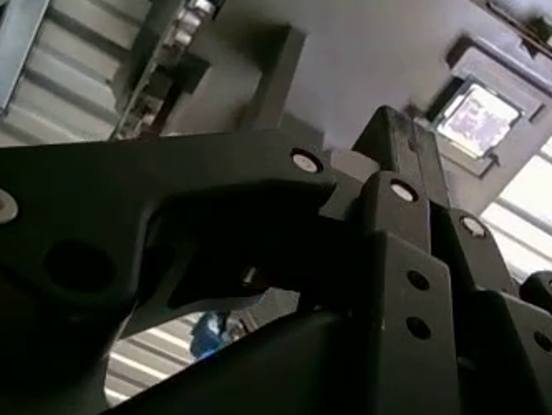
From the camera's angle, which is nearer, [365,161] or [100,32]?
[365,161]

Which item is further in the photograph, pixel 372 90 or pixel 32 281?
pixel 372 90

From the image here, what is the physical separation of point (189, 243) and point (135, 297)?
25 mm

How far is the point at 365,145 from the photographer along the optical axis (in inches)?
5.89

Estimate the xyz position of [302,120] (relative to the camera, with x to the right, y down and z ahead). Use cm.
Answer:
(1.5, -4.7, 35.7)

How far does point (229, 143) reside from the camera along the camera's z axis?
0.107 m

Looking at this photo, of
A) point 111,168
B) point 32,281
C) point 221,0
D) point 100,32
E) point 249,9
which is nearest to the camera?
point 32,281

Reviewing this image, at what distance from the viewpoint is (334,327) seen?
87 millimetres

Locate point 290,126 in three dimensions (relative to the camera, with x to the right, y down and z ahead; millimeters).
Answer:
(8, -43, 347)

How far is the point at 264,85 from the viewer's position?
0.932ft

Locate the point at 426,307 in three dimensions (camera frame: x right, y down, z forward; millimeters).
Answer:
(20, 13, 85)

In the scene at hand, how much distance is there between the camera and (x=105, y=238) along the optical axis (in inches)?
3.09

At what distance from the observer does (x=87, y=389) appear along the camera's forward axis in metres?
0.075

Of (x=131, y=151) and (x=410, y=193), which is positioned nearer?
(x=131, y=151)

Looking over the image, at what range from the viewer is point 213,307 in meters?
0.106

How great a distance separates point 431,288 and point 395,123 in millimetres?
66

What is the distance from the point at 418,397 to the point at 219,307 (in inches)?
1.77

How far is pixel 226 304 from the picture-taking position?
0.107m

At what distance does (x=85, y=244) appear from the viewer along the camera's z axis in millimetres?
77

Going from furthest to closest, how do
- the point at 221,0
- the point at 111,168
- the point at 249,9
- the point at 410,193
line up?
the point at 249,9, the point at 221,0, the point at 410,193, the point at 111,168

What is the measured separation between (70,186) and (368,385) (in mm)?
43

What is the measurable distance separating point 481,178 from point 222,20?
16.2 cm

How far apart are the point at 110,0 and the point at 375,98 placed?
145mm
